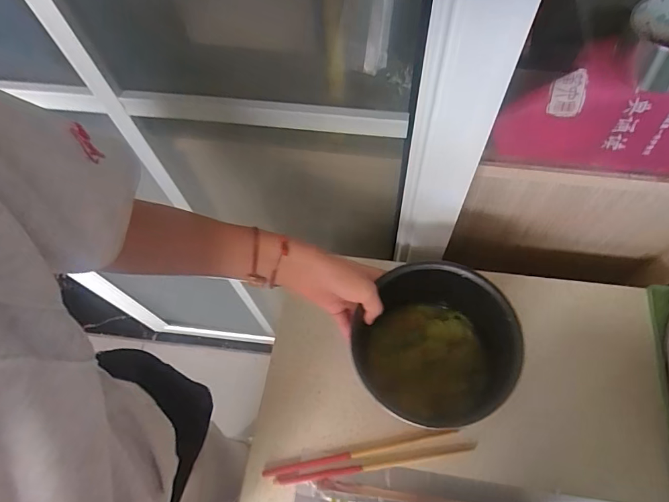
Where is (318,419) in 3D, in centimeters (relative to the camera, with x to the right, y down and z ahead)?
(-1.9, 21.2, 53.7)

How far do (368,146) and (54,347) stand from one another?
384mm

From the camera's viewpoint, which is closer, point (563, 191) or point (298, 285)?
point (298, 285)

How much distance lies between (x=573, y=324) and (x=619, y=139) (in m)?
0.252

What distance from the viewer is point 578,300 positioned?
1.924 feet

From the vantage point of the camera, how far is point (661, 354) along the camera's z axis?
54.2cm

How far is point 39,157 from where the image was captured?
0.291 m

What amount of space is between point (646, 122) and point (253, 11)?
0.529 m

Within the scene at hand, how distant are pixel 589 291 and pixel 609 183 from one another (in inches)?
6.31

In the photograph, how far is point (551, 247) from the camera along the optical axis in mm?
677

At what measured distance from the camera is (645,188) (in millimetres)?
525

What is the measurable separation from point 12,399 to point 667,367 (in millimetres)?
671

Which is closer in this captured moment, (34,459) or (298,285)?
(34,459)

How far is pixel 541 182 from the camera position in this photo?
0.536 meters

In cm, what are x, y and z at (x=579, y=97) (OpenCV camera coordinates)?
(26.2, -16.3, 43.8)

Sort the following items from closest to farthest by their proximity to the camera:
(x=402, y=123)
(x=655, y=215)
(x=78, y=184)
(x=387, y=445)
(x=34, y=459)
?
(x=34, y=459) → (x=78, y=184) → (x=402, y=123) → (x=387, y=445) → (x=655, y=215)

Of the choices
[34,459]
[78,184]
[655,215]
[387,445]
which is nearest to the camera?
[34,459]

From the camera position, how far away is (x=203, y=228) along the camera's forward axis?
42.9cm

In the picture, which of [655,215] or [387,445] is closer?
[387,445]

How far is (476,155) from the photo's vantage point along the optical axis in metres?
0.468

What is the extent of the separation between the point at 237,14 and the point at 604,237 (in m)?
0.647

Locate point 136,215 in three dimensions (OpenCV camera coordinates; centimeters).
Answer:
(-18.3, -3.3, 40.7)

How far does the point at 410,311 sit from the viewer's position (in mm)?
555
